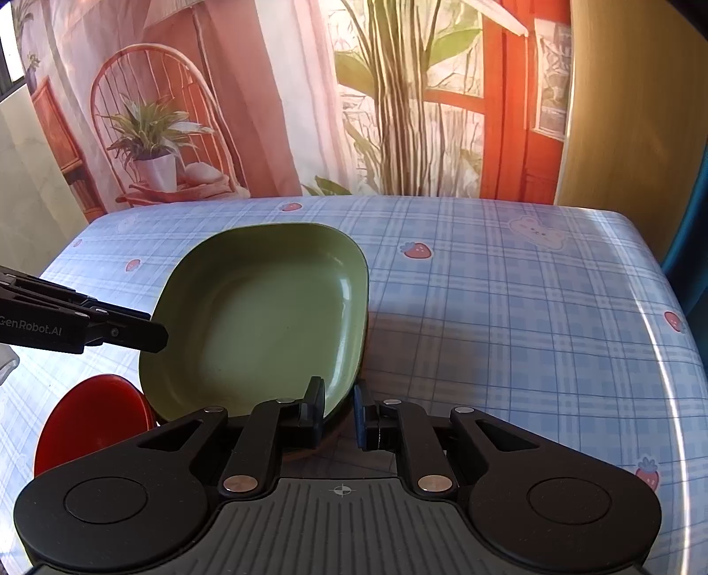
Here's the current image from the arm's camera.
Input: How far is the surface at x=101, y=143 from where the picture was taken? (Unit: centimeters)
Output: Depth: 57.3 cm.
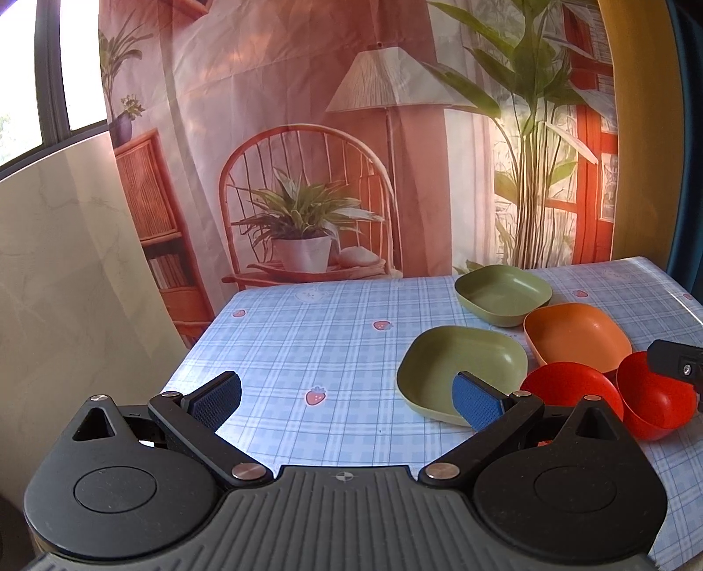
Input: How far is the surface at x=135, y=162 from where the picture was taken? (Unit: centimeters)
Output: Depth: 66.8 cm.
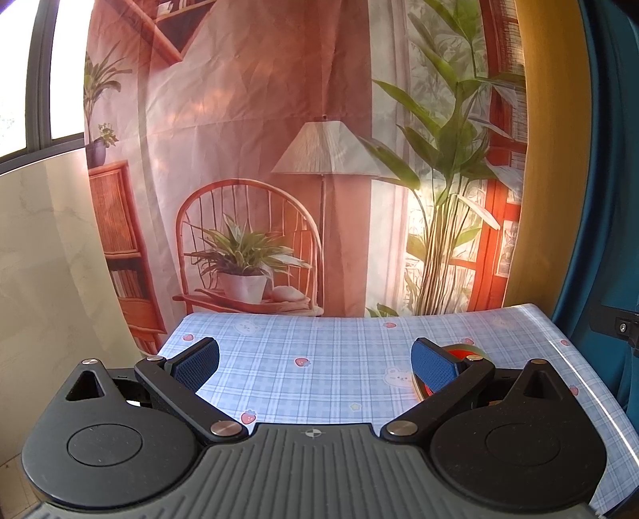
Input: How far is the surface at x=516, y=158 from where the picture was taken? (Unit: centimeters)
Output: Depth: 53.6 cm.
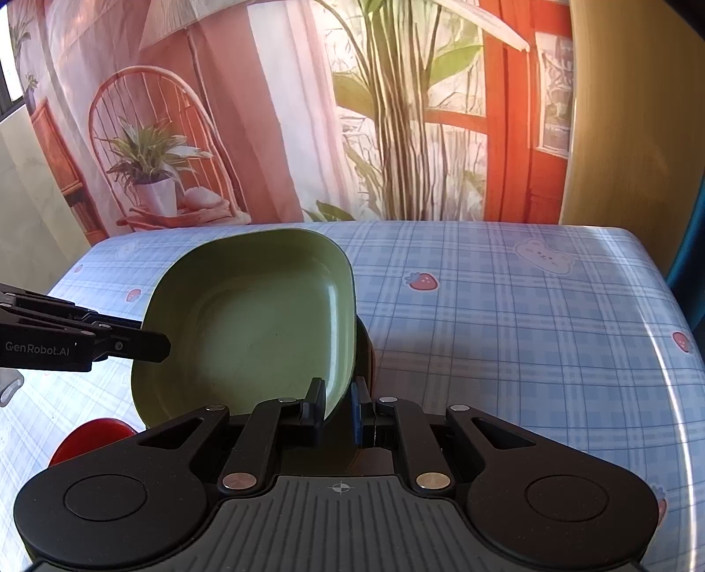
Input: How far is the surface at x=125, y=307 from where the picture was taken? (Unit: centimeters)
Output: Depth: 37.0 cm.
